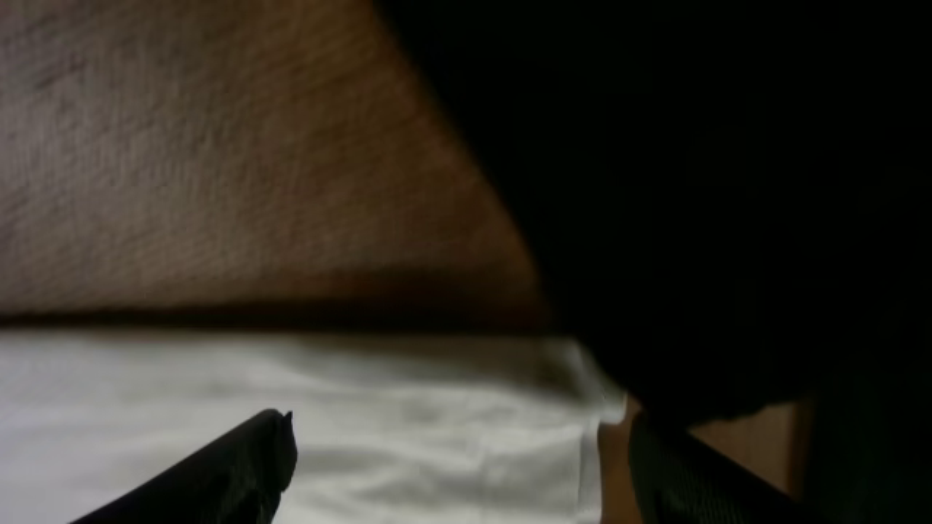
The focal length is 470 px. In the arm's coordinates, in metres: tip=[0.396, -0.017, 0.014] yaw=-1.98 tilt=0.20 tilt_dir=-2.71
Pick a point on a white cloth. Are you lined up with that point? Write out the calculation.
White cloth: pixel (447, 422)
Going straight down, the gripper lands at: (446, 348)
Offset right in the picture ≈ 0.000 m
Offset up in the picture ≈ -0.027 m
Picture right, in the arm's axes = (cos(yaw), sin(yaw)) = (cos(-1.98), sin(-1.98)) = (-0.398, -0.917)
Picture up, in the arm's axes = (-sin(yaw), cos(yaw)) = (0.917, -0.398)
Move = offset right · picture right + offset up · picture up = 0.000 · (-0.398, -0.917) + (-0.027) · (0.917, -0.398) = (-0.025, 0.011) m
Target = tip + move = (0.396, -0.017) + (-0.025, 0.011) = (0.371, -0.006) m
Length of the move = √((-0.025)² + 0.011²) = 0.027 m
Lined up (within 0.02 m)? 0.027 ≥ 0.02, so no
